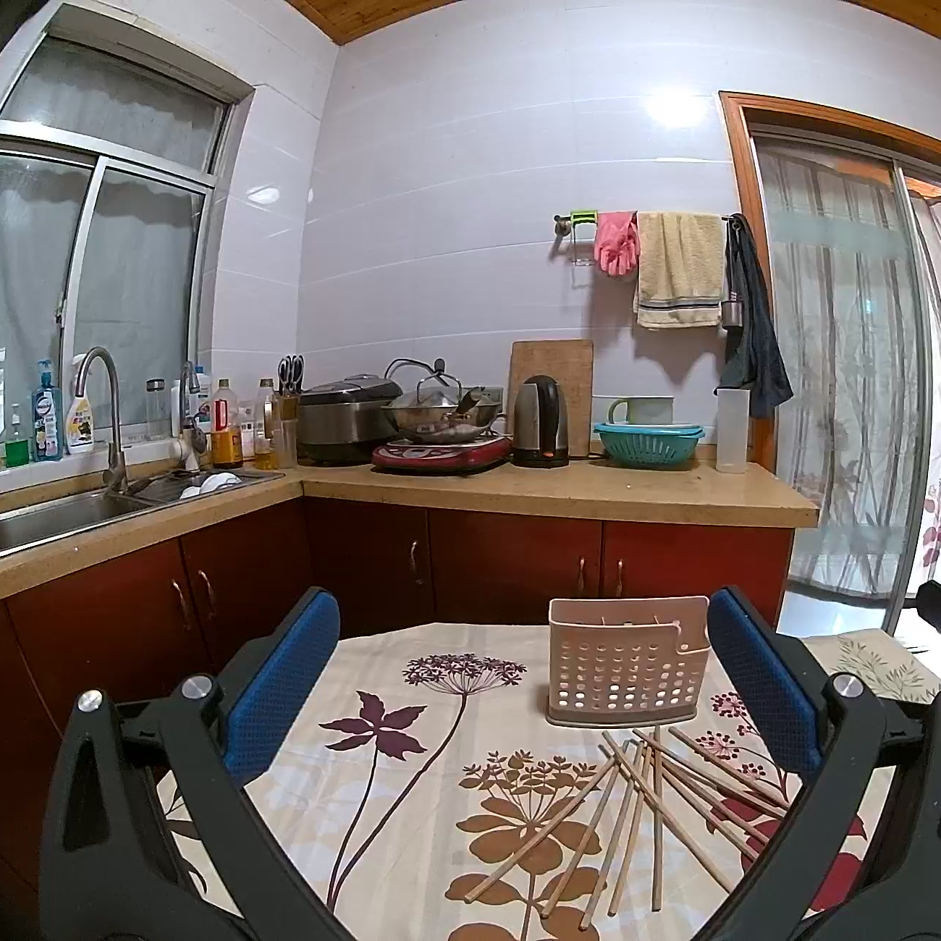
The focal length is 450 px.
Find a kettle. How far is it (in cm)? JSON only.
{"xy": [538, 413], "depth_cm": 110.5}
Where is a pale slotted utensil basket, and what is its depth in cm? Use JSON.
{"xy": [627, 661], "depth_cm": 43.7}
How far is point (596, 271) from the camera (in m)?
1.281
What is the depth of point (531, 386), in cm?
112.0
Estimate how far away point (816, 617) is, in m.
1.395
